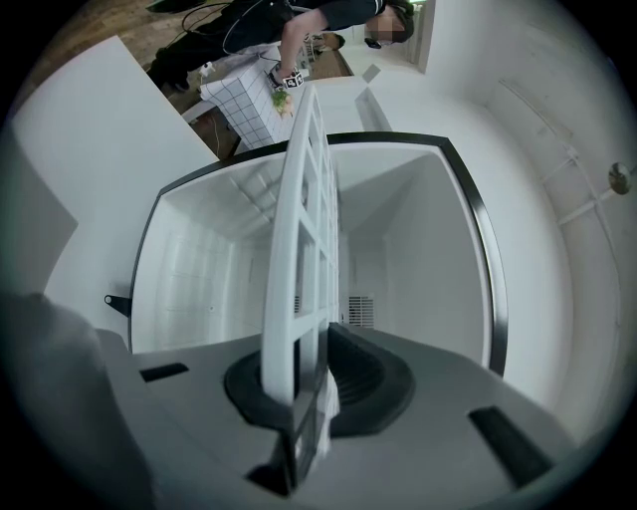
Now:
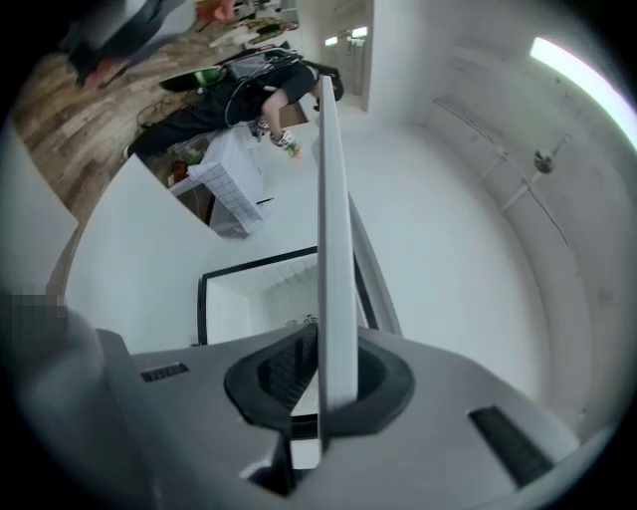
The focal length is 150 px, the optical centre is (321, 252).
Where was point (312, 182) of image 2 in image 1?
hidden
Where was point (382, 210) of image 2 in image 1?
hidden
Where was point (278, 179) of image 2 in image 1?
hidden
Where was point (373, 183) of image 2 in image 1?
hidden
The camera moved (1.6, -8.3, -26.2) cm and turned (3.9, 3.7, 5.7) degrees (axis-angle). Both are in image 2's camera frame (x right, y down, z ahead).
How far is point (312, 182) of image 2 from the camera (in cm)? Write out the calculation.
In image 1: hidden, so can't triangulate
Depth by eye ≈ 141.9 cm
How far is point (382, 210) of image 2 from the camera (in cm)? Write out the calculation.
In image 1: hidden, so can't triangulate
Depth by eye ≈ 109.4 cm
